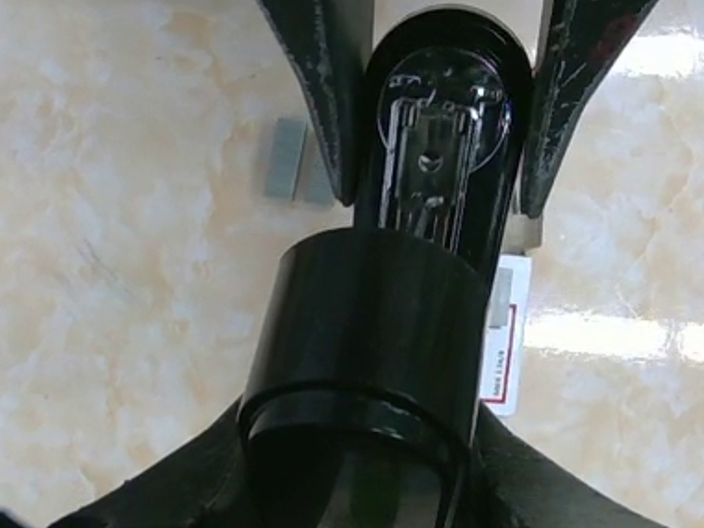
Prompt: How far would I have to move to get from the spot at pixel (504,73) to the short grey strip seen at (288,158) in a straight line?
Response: 19.3 cm

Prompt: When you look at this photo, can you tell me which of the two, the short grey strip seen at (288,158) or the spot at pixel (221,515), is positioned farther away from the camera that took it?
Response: the short grey strip seen at (288,158)

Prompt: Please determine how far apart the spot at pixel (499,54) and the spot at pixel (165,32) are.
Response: 22.9 cm

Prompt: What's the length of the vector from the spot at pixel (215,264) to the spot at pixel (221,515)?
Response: 25.5 cm

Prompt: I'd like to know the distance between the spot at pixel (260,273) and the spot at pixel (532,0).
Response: 17.0 cm

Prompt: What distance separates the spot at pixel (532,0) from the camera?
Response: 32.1 cm

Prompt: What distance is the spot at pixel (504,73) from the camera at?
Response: 14.3 cm

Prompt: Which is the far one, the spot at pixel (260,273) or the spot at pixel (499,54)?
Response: the spot at pixel (260,273)

